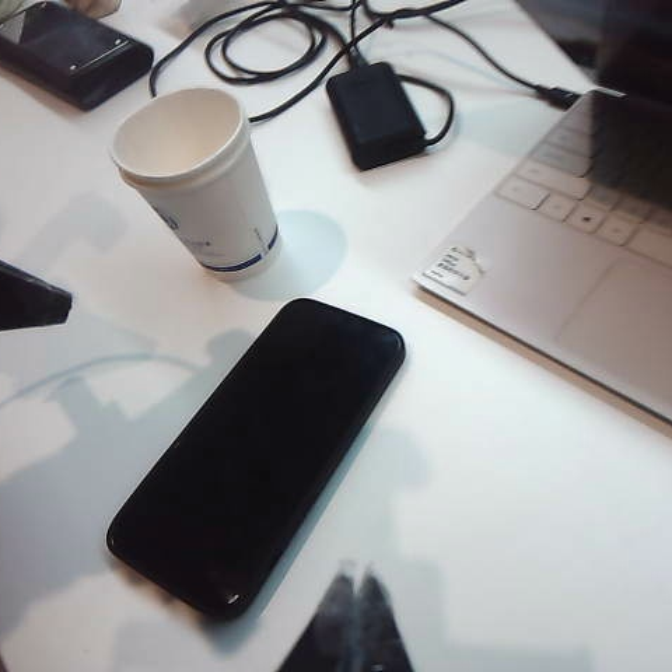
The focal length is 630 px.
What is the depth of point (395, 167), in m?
0.44
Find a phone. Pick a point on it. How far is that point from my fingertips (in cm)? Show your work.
Where the fingertips would meet: at (353, 581), depth ~ 9.6 cm
Phone: at (258, 451), depth ~ 31.1 cm
Ahead = object depth - fingertip depth = 31.1 - 9.6 = 21.5 cm
Right of the fingertips ~ -6.6 cm
Down from the fingertips ~ 2.0 cm
Total distance = sqrt(ahead**2 + right**2 + down**2) = sqrt(21.5**2 + (-6.6)**2 + 2.0**2) = 22.6 cm
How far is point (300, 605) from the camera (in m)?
0.28
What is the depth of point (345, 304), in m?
0.37
